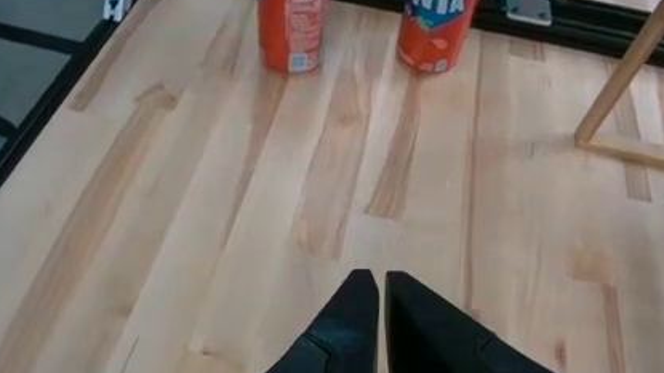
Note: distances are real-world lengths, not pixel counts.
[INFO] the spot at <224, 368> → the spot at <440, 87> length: 34.1 cm
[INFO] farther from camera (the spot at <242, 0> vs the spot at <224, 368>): the spot at <242, 0>
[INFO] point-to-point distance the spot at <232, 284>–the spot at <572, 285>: 26.2 cm
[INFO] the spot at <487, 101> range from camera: 52.0 cm
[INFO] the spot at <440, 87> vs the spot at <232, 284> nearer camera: the spot at <232, 284>
